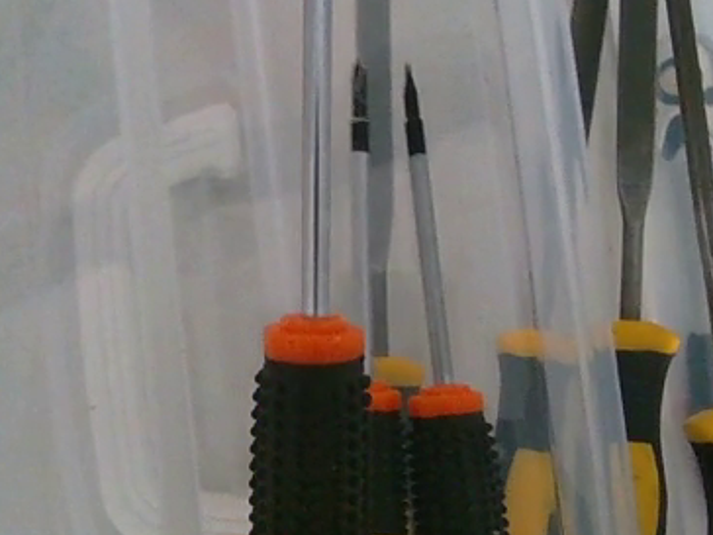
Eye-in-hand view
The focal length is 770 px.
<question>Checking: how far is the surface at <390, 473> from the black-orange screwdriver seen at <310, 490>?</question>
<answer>0.032 m</answer>
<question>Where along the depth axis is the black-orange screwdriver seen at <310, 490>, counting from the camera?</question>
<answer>0.083 m</answer>
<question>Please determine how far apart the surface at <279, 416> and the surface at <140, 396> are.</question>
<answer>0.153 m</answer>
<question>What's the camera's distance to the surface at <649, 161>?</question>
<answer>0.156 m</answer>
